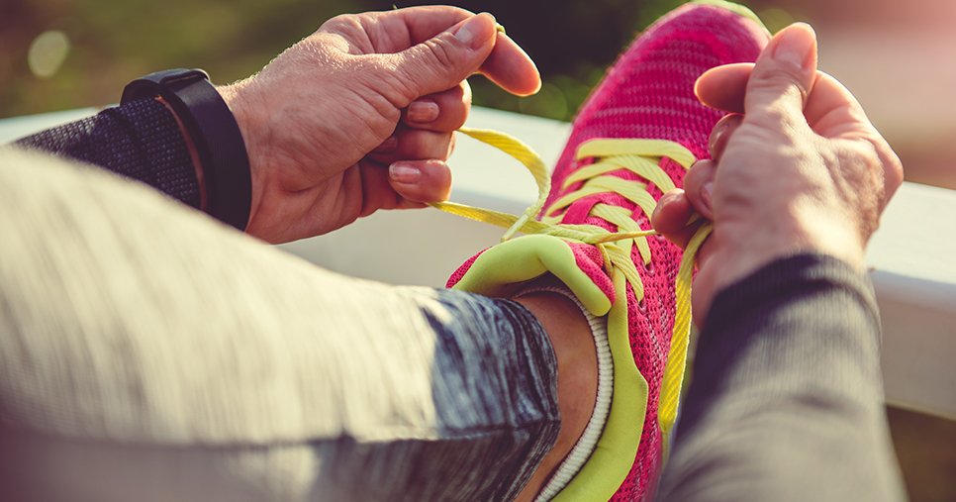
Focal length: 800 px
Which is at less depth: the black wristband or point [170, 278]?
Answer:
It looks like point [170, 278] is nearer.
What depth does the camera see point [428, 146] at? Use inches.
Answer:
Roughly 15.9 inches from the viewpoint.
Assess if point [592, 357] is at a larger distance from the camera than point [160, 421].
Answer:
Yes
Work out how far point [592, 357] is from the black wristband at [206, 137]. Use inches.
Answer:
About 7.5 inches.
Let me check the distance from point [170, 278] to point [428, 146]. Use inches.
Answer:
Roughly 8.8 inches in a straight line.
